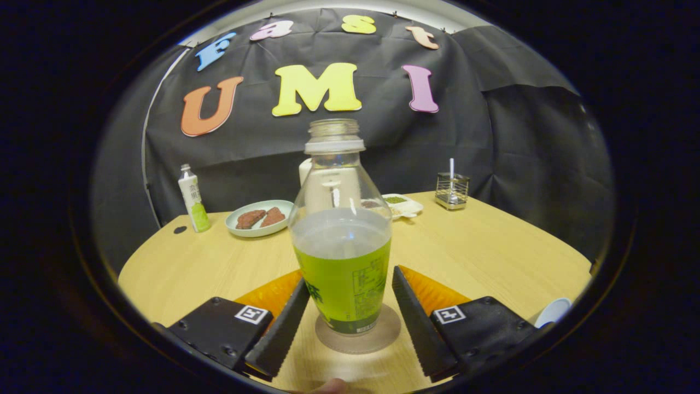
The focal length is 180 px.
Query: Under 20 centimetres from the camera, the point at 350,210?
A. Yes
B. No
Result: A.
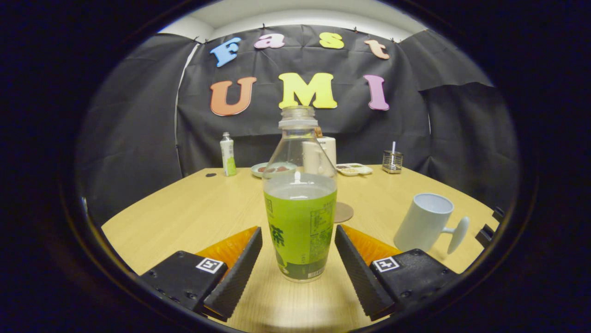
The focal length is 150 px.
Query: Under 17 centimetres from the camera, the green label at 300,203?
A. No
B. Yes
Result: B.
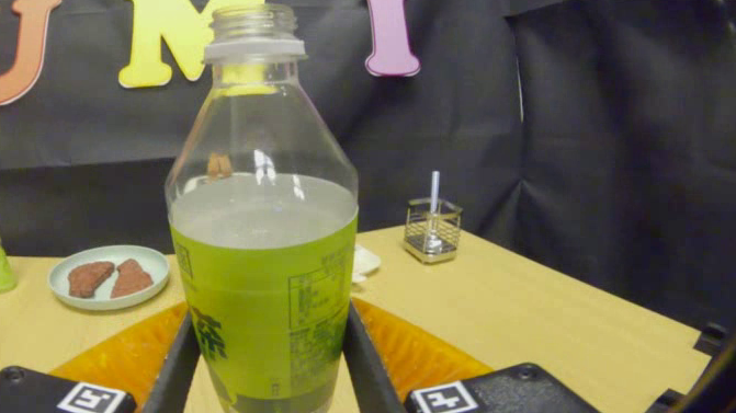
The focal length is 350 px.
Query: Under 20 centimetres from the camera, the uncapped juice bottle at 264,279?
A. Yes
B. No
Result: A.
